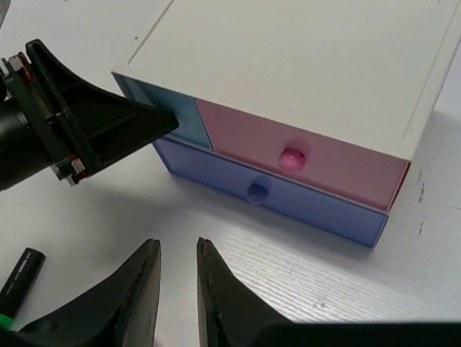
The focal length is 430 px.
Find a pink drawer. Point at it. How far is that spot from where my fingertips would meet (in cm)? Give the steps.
Where the fingertips would meet: pixel (178, 250), depth ≈ 14.9 cm
Pink drawer: pixel (363, 175), depth ≈ 28.9 cm
Forward = object depth - fingertip depth = 28.9 - 14.9 = 14.0 cm
Right of the fingertips ≈ 12.0 cm
Down from the fingertips ≈ -3.5 cm
Distance = √(forward² + right² + down²) = √(14.0² + 12.0² + (-3.5)²) = 18.8 cm
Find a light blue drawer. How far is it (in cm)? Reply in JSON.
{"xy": [192, 131], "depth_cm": 35.6}
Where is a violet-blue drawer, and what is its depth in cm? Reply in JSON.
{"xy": [355, 222], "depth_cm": 36.0}
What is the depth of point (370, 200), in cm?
31.4
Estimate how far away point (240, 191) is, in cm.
41.8
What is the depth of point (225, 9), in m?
0.338
